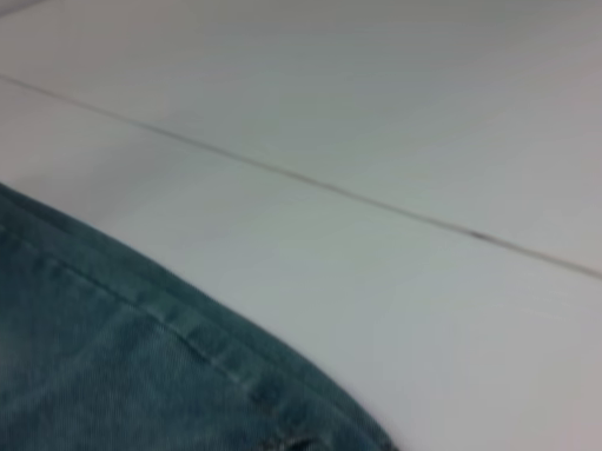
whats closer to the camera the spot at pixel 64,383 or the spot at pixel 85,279 The spot at pixel 64,383 and the spot at pixel 85,279 differ in depth, and the closer of them is the spot at pixel 64,383.
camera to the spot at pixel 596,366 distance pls The z-distance from the camera to the spot at pixel 596,366 is 336 millimetres.
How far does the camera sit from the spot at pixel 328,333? The range from the camera to the spot at pixel 328,333 is 371 millimetres.
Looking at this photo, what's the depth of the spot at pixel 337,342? The depth of the spot at pixel 337,342 is 365 millimetres.
